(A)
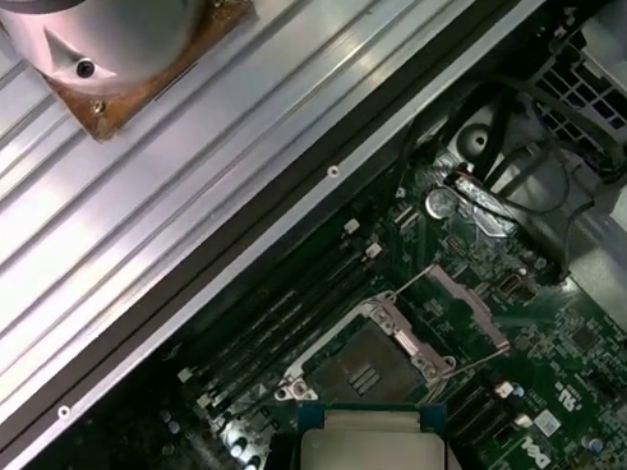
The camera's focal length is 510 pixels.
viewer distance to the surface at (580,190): 345 mm.
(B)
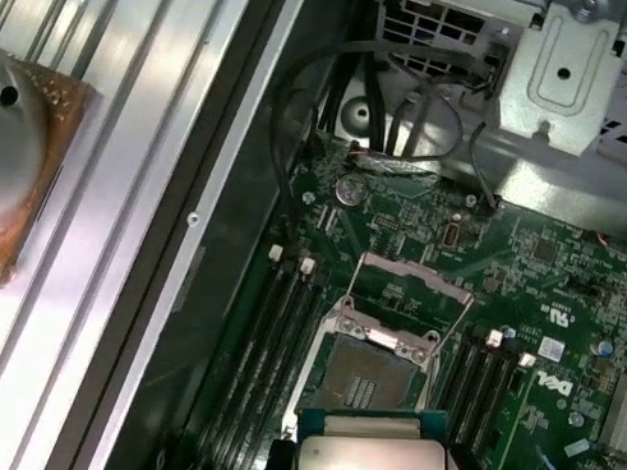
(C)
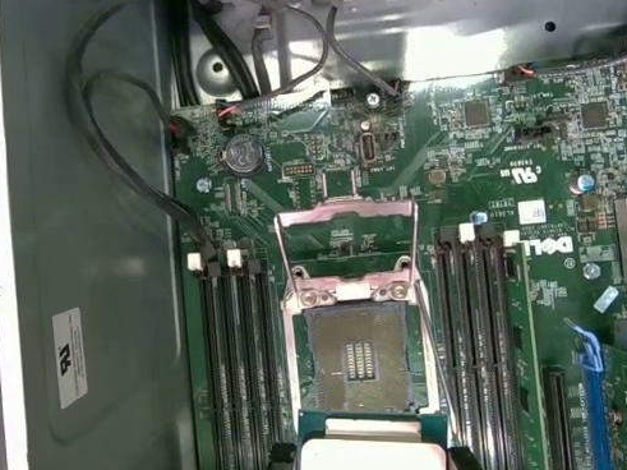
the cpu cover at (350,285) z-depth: 260 mm.
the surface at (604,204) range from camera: 256 mm.
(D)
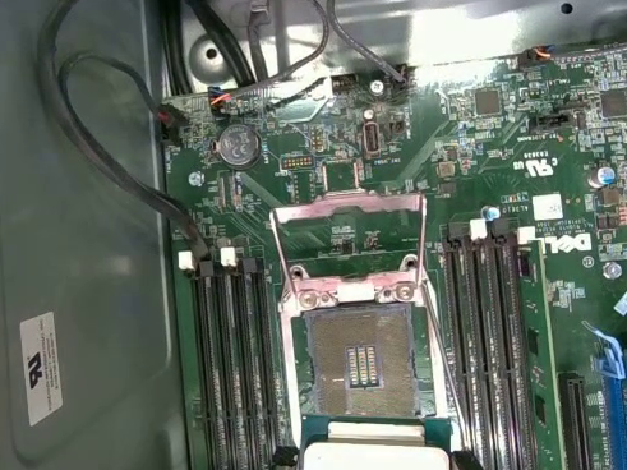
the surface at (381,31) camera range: 261 mm.
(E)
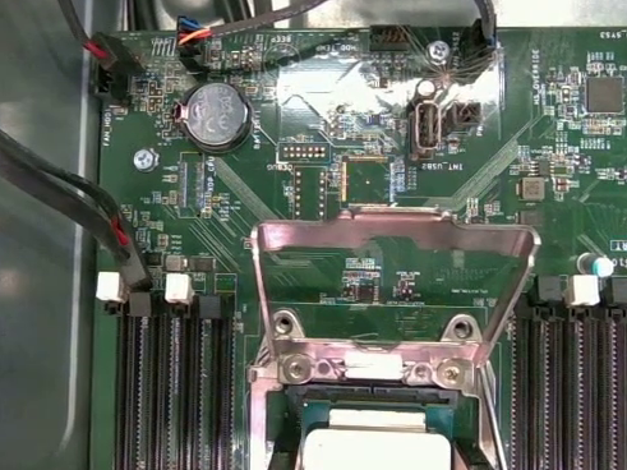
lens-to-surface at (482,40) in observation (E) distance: 149 mm.
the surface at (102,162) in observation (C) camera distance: 198 mm.
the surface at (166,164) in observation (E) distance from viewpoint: 164 mm.
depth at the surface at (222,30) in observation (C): 289 mm.
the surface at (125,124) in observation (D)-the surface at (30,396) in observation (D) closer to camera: The surface at (30,396) in observation (D).
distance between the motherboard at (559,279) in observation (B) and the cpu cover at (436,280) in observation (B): 74 mm.
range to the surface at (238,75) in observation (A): 380 mm.
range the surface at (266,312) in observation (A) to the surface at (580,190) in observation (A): 227 mm.
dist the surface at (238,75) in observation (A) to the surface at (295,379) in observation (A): 224 mm.
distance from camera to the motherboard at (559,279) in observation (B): 307 mm.
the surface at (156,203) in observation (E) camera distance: 164 mm.
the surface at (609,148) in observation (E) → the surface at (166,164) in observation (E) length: 140 mm.
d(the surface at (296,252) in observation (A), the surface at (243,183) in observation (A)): 73 mm.
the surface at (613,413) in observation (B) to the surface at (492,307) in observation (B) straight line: 87 mm.
